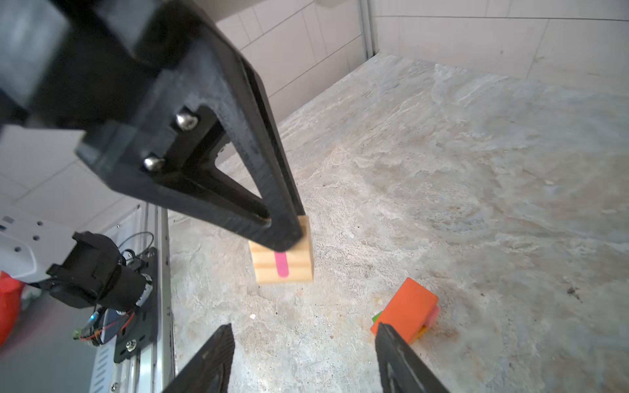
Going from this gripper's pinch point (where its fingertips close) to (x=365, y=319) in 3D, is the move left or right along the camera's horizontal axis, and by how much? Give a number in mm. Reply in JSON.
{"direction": "right", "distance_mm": 74}

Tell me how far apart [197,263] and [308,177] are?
10.20 inches

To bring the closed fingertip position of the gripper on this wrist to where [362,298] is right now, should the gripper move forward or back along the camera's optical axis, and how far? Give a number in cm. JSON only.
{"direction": "forward", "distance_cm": 18.0}

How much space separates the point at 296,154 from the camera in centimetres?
49.6

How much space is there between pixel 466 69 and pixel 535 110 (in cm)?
17.0

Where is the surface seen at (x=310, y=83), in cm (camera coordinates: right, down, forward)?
(2.2, -35.9, 65.7)

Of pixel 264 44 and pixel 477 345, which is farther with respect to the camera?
pixel 264 44

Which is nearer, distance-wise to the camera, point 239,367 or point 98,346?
point 239,367

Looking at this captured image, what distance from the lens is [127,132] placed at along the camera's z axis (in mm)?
78

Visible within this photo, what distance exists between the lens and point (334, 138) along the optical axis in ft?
1.578

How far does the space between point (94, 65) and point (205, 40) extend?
1.19 inches

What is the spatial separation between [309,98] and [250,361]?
651 mm

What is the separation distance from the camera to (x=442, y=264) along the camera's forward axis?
10.36 inches

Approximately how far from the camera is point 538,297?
8.49 inches

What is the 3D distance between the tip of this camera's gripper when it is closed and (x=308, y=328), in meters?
0.202

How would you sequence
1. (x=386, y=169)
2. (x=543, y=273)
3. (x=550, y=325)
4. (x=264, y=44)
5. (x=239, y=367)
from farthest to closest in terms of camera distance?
(x=264, y=44) → (x=386, y=169) → (x=239, y=367) → (x=543, y=273) → (x=550, y=325)

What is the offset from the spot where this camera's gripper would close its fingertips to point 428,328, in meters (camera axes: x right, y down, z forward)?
(0.132, 0.063, 0.134)

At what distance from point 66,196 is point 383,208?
2.468ft

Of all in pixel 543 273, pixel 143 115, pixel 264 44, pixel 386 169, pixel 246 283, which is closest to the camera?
pixel 143 115

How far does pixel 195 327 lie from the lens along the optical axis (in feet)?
1.112

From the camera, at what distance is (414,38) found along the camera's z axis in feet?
1.763

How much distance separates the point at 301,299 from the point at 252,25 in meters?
0.586

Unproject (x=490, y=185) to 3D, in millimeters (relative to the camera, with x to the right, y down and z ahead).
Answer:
(252, -33, 296)

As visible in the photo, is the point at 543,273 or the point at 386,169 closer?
the point at 543,273

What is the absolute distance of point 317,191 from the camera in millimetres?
408

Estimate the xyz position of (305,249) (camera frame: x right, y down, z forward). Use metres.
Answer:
(0.001, 0.017, 0.107)

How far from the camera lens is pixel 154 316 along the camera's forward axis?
374 mm
